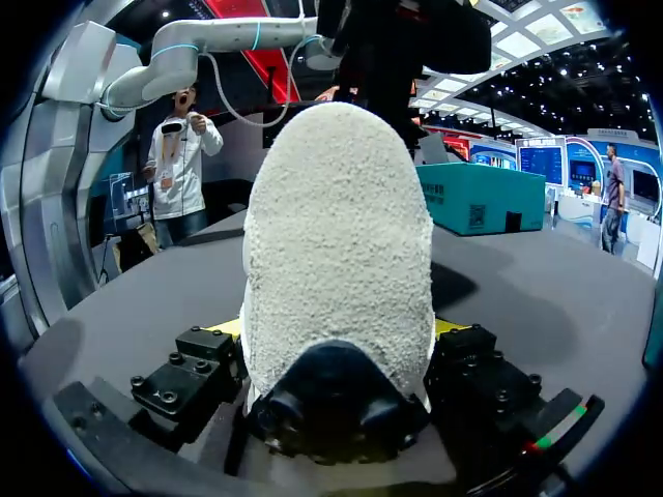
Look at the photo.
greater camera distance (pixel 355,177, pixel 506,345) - pixel 506,345
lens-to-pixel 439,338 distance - 7.6 cm
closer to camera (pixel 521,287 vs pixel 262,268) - pixel 262,268
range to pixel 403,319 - 6.3 cm
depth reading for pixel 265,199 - 7.0 cm
